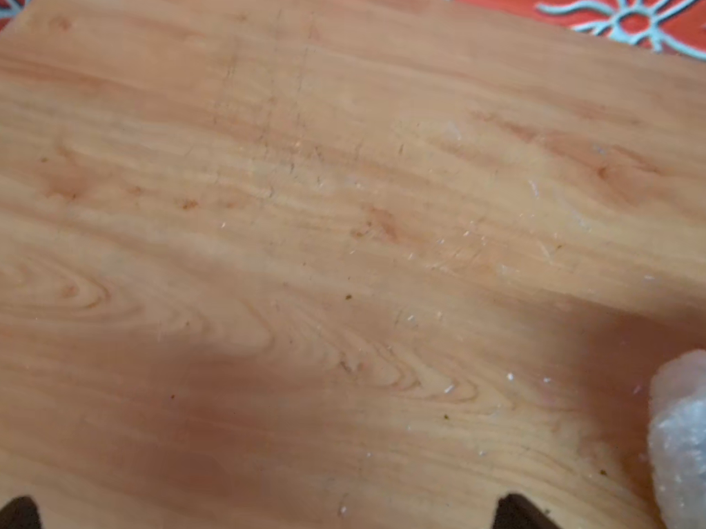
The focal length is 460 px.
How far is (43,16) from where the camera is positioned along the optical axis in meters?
0.30

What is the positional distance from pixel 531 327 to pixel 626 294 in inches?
2.56

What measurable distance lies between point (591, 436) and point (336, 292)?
0.13m

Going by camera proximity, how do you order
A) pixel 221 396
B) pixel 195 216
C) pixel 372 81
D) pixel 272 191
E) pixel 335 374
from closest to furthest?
pixel 221 396 → pixel 335 374 → pixel 195 216 → pixel 272 191 → pixel 372 81

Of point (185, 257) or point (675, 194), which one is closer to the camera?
point (185, 257)

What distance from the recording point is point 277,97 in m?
0.31

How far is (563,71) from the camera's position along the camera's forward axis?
1.314ft

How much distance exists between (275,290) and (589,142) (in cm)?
25.0

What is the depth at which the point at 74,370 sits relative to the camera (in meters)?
0.19

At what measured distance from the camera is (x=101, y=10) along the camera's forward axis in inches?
12.69

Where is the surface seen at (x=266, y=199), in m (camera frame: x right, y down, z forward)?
(-0.052, -0.036, 0.266)

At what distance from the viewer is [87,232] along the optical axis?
0.744 feet

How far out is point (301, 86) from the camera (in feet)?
1.06

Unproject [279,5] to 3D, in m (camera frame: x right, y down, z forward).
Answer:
(-0.062, -0.198, 0.371)

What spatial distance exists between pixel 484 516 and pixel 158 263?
0.604 ft

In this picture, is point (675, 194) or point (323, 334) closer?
point (323, 334)

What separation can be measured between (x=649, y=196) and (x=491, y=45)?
6.24 inches

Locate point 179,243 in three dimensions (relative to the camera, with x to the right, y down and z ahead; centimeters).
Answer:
(-9.5, -1.1, 23.7)

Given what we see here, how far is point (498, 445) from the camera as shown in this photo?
0.23m

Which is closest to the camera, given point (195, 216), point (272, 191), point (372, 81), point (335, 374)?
point (335, 374)

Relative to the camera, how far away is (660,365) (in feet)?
0.89

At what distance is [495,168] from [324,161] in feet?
0.37

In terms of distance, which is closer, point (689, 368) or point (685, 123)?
point (689, 368)
